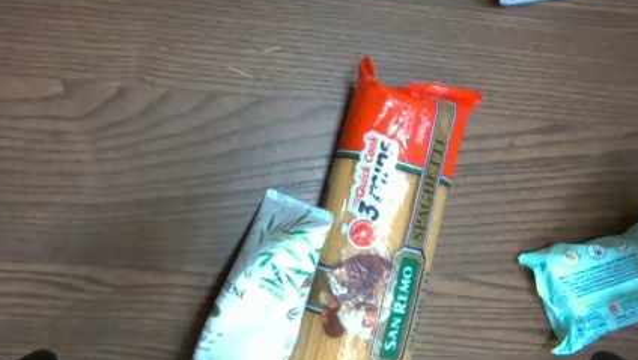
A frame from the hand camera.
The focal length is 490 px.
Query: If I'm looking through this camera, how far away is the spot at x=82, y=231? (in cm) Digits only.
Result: 32.1
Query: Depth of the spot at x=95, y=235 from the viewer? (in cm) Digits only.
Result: 32.2
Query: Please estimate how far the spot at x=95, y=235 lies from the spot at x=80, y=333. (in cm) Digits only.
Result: 6.5
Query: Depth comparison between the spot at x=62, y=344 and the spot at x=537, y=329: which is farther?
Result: spot at x=537, y=329
